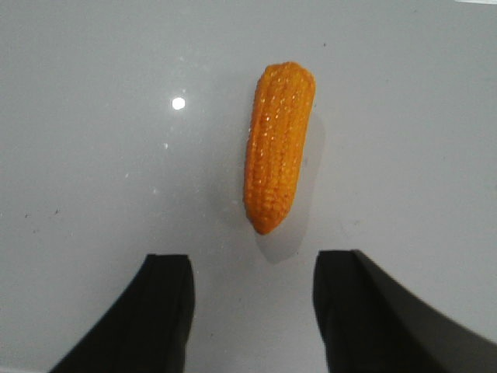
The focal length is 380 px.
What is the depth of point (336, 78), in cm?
33.8
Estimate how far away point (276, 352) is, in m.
0.265
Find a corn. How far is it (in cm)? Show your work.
Position in the image: (285, 89)
Opposite edges: (258, 232), (290, 62)
Apparent size = sqrt((290 - 258)**2 + (232 - 62)**2) = 173 px
Actual size ~ 13.2 cm
Distance = focal length * actual size / apparent size = 380 * 13.2 / 173 = 29.0 cm
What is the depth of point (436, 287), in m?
0.275
